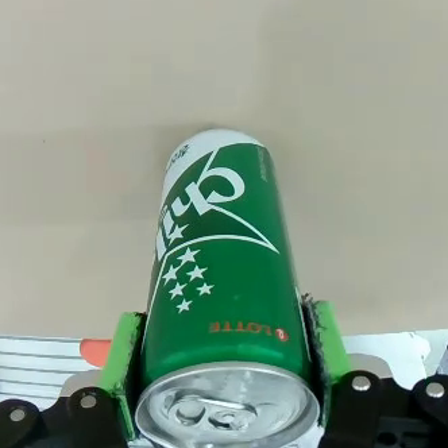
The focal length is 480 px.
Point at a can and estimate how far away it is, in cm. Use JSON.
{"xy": [227, 396], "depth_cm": 11.3}
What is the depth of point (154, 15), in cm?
19.0
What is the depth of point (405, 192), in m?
0.24
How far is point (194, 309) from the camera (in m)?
0.12
